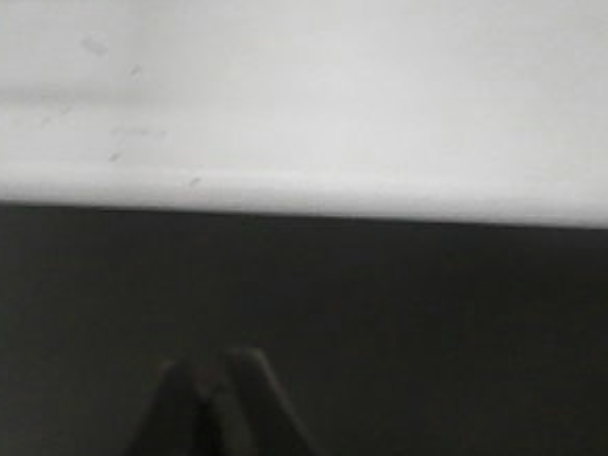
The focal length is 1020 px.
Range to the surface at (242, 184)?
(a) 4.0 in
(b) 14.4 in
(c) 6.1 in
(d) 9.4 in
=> b
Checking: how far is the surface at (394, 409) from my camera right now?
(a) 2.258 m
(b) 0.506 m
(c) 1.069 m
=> c
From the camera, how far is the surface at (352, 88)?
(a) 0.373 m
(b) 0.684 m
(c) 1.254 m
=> a
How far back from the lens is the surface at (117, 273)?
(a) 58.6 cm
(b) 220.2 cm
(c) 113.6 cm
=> c
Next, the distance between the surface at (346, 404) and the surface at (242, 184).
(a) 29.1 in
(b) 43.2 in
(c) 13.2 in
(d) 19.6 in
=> a
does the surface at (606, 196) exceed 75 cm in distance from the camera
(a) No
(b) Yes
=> a
